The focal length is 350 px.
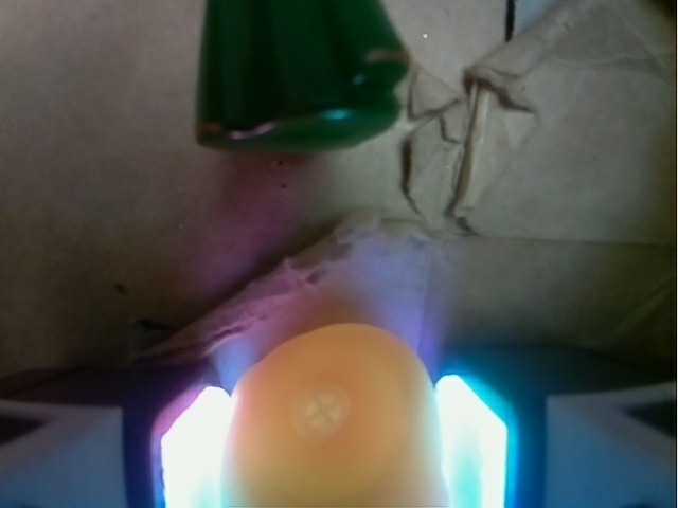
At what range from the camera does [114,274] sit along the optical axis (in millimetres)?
56

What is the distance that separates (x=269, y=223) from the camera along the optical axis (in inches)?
2.23

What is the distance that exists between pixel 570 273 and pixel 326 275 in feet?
0.142

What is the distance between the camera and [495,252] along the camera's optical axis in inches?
2.30

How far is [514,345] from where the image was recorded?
63mm

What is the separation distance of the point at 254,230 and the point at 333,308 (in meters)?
0.019

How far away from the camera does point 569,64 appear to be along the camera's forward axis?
49mm

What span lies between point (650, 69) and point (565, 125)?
1.9cm

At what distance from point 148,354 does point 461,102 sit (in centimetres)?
6.6

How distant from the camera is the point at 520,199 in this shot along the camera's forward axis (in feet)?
0.182

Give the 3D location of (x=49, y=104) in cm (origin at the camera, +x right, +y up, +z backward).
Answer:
(-4.0, 2.3, -4.7)

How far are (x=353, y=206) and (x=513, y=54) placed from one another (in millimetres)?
32

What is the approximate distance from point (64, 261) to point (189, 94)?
33mm

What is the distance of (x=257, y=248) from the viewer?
0.189 feet

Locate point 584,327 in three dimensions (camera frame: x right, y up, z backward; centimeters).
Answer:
(5.0, -1.3, -6.3)

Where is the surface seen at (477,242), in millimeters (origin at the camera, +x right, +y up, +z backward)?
(26, 3, -58)

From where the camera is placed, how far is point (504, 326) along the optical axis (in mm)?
62

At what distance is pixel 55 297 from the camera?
0.056 meters
